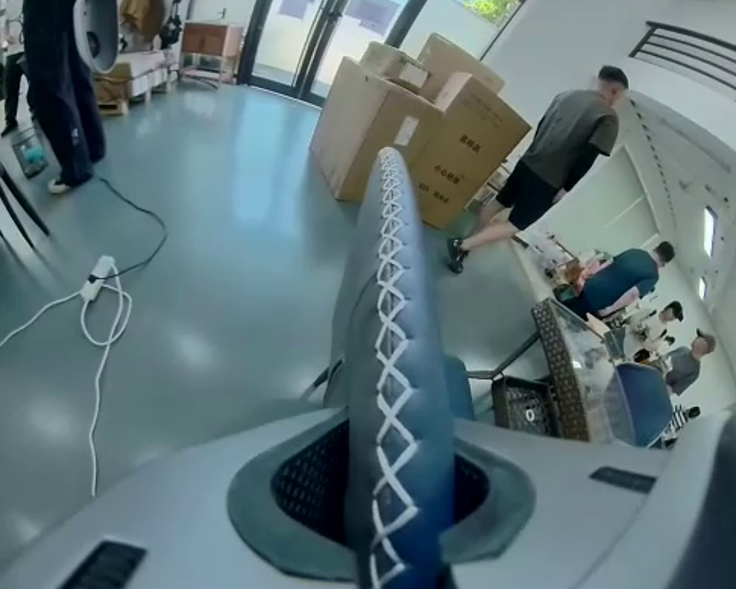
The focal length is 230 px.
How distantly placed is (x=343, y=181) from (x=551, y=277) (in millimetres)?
4304

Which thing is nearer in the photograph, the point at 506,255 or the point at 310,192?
the point at 310,192

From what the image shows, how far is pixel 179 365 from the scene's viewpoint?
2.195 ft

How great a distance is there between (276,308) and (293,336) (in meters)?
0.14

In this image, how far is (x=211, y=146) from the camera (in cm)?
132.4

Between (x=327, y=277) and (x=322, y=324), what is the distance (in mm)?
268

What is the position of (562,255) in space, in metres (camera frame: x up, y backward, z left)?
(0.785, -3.704, -3.823)

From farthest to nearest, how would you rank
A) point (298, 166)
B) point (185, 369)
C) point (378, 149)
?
point (298, 166), point (378, 149), point (185, 369)

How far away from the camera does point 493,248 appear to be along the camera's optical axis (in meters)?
2.55

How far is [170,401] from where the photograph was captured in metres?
0.60

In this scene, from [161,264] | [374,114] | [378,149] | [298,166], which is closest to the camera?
[161,264]

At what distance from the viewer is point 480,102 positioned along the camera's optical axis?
3.699 feet

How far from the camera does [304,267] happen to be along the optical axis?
1.13 m

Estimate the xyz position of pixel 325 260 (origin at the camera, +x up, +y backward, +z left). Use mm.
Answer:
(185, -1219, 229)

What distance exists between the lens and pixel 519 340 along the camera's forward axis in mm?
1752

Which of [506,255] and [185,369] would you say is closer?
[185,369]

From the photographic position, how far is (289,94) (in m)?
2.33

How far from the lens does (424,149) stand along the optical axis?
1.42 m

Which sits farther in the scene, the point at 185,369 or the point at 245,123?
the point at 245,123

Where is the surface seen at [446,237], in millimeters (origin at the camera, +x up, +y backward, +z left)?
(519, -1990, -714)

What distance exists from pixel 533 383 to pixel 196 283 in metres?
1.52

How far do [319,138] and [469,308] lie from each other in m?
1.78

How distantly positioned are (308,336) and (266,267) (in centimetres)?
39.0
